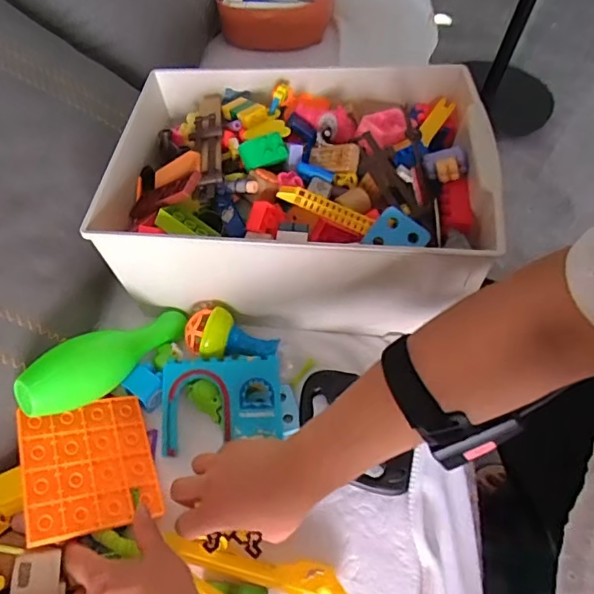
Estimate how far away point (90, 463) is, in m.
0.497
